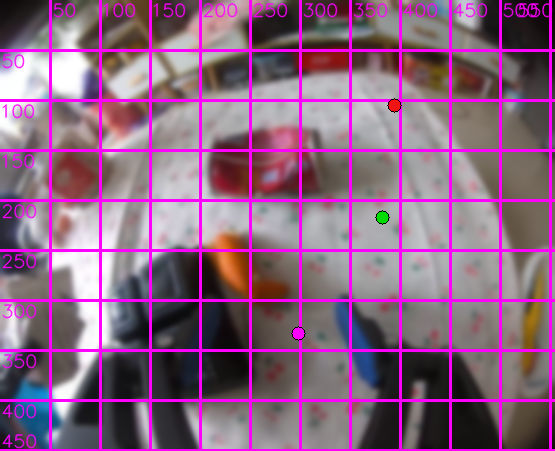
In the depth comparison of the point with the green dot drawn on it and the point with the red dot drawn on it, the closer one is the point with the green dot drawn on it.
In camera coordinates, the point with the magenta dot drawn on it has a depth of 0.13 m.
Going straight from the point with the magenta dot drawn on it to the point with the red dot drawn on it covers 0.26 m.
